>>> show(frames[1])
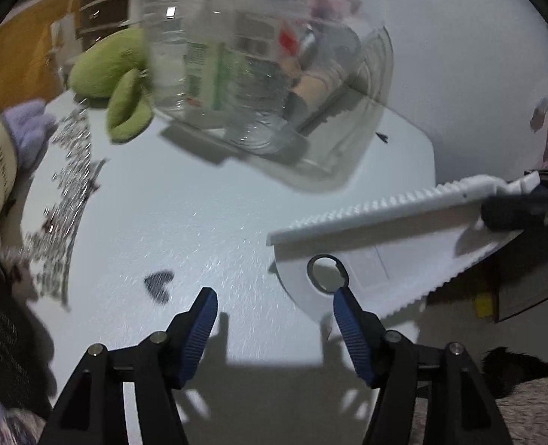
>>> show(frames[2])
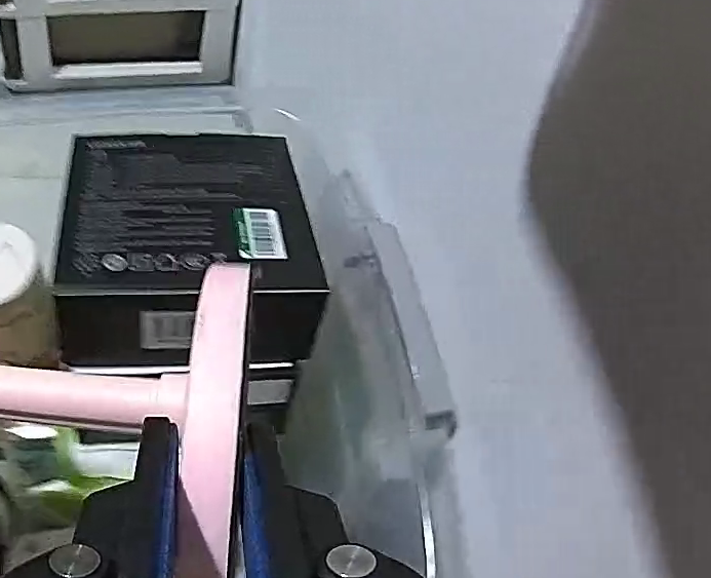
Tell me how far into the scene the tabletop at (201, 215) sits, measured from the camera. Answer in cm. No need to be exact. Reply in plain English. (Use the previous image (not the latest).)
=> About 16 cm.
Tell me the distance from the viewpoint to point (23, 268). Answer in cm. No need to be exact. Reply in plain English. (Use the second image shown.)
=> Looks like 28 cm.
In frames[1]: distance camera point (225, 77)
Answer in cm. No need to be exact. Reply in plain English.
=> I'd say 15 cm.
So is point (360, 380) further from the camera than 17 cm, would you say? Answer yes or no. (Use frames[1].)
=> No.
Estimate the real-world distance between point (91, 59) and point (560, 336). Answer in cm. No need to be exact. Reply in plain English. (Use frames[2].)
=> About 53 cm apart.
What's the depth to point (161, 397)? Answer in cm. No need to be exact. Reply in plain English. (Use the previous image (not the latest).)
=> 4 cm or so.
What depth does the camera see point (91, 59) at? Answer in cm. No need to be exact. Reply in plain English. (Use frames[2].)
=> 53 cm or so.
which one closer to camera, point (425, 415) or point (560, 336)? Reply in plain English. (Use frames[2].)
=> Closer: point (560, 336)
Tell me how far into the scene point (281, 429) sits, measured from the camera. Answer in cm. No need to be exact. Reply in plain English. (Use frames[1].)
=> 9 cm.
